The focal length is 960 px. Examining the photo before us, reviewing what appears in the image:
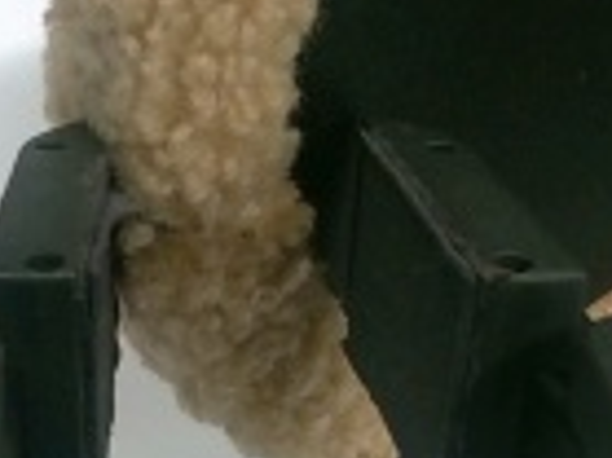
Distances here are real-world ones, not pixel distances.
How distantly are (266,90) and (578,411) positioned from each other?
0.155 ft

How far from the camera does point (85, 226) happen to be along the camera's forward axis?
8.7 centimetres

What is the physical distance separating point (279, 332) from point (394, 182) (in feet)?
0.115

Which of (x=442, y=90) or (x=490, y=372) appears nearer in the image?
(x=490, y=372)

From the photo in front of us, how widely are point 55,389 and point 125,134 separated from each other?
0.035 meters

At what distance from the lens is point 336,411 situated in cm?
13.9

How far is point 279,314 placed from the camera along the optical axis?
0.409 feet

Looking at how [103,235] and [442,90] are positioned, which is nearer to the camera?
[103,235]

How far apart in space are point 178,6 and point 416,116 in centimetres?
4.0

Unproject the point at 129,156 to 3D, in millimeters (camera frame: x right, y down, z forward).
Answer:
(-20, -8, 106)

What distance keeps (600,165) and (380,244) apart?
0.073 metres

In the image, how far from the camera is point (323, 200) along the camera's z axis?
0.397 ft

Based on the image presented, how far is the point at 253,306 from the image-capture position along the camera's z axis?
0.121 meters

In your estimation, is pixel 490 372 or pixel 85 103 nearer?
pixel 490 372

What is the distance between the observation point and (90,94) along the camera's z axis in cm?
10.8

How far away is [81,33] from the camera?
0.349 ft

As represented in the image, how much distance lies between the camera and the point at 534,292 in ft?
0.270

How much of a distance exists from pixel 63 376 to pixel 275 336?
1.90 inches

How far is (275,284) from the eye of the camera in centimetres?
12.2

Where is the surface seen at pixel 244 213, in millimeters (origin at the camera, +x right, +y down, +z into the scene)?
(-8, -2, 113)

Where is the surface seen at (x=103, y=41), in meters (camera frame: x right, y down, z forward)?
(-0.022, -0.021, 0.104)
